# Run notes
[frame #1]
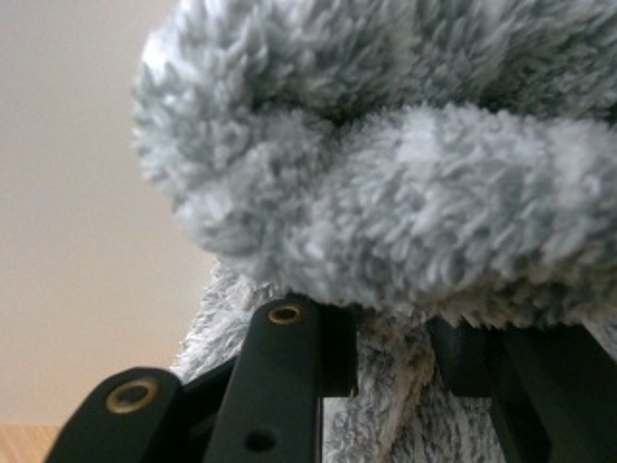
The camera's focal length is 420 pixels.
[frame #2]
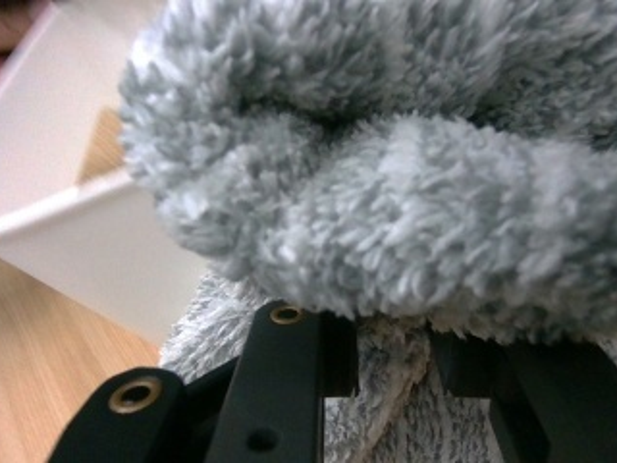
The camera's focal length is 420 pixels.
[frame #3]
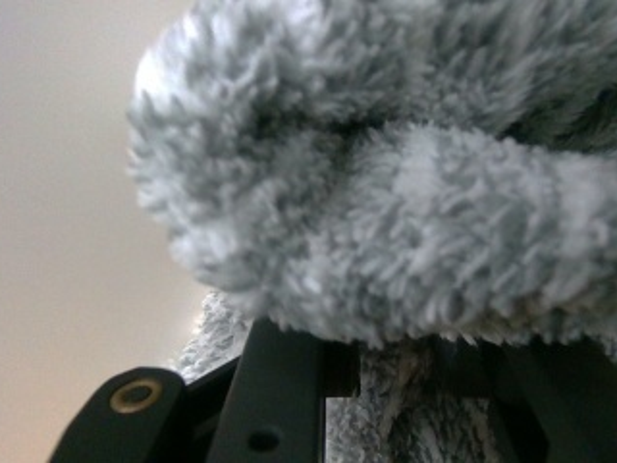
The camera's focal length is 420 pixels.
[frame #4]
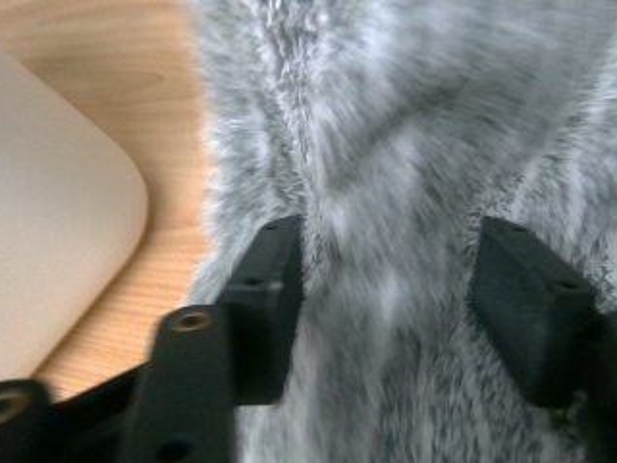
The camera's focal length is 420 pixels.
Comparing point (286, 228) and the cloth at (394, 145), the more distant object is the cloth at (394, 145).
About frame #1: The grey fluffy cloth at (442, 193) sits 6 centimetres from the camera.
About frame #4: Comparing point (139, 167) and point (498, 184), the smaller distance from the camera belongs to point (498, 184).
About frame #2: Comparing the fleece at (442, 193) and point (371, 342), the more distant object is point (371, 342).
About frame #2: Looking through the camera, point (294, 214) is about 6 centimetres away.
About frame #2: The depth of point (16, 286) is 34 centimetres.
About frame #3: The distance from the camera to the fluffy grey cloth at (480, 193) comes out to 5 centimetres.
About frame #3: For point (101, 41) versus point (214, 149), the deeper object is point (101, 41).
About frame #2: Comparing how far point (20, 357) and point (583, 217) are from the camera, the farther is point (20, 357).
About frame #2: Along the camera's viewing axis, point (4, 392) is 27 centimetres out.
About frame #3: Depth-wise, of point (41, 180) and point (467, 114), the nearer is point (467, 114).
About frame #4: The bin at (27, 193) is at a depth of 13 centimetres.
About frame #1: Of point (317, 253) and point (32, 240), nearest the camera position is point (317, 253).
